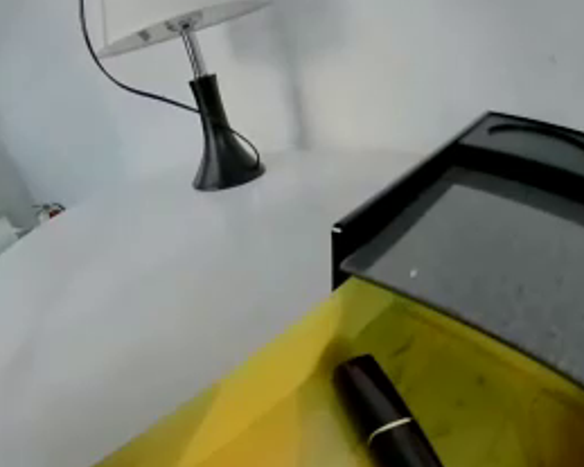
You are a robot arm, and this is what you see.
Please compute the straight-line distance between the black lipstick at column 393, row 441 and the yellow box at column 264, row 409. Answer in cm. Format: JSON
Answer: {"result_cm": 5.9}
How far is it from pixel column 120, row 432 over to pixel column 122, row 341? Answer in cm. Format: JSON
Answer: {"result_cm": 8.0}
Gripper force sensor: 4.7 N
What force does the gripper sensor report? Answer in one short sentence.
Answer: The gripper force sensor reads 4.7 N.
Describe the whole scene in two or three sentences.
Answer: A white table stands near a pale wall, with a lamp towards the back. In the foreground there is a shiny yellow item with a dark tube-shaped object over it, and a black and grey flat-topped object is on the right.
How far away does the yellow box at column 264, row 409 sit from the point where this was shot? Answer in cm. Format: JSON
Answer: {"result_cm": 15.1}
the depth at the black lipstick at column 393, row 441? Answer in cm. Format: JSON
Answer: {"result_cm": 12.7}
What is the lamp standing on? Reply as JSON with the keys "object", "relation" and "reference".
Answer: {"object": "lamp", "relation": "on", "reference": "white table"}
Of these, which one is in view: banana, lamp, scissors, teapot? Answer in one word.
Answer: Lamp
